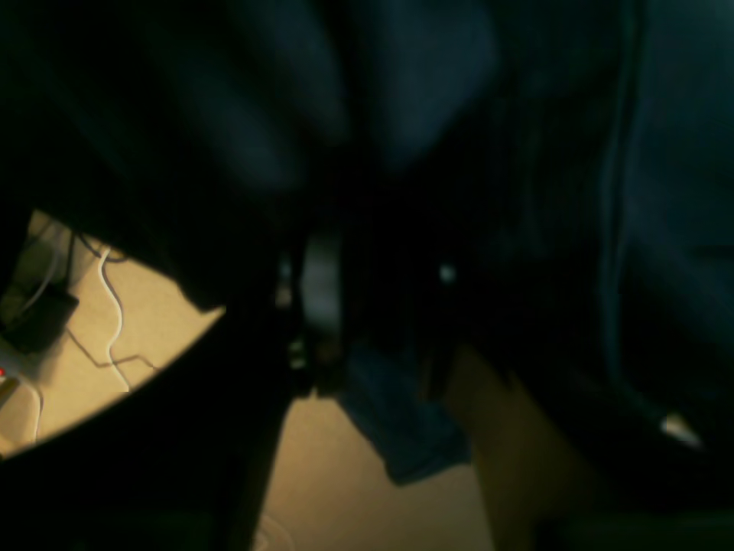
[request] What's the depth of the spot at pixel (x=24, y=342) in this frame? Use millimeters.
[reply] 986 millimeters.
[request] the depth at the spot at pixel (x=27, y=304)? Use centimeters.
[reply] 94.6 centimeters.
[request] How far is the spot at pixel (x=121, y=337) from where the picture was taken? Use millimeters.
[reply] 992 millimeters.
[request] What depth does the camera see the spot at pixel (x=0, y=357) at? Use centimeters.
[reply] 93.4 centimeters.
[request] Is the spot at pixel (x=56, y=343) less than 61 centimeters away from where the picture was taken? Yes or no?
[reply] No.
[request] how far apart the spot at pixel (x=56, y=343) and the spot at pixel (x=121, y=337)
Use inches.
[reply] 6.2 inches.
